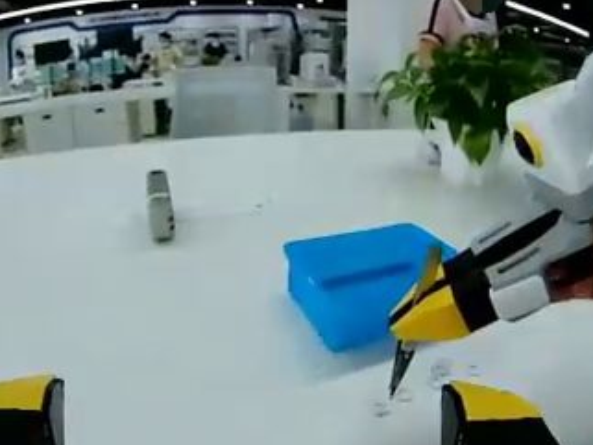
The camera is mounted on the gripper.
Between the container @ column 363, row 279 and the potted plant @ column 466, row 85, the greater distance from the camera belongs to the potted plant.
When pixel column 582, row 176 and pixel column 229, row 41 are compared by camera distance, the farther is pixel column 229, row 41.
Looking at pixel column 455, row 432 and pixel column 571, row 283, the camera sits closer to pixel column 455, row 432.
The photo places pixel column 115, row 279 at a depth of 16.3 inches.
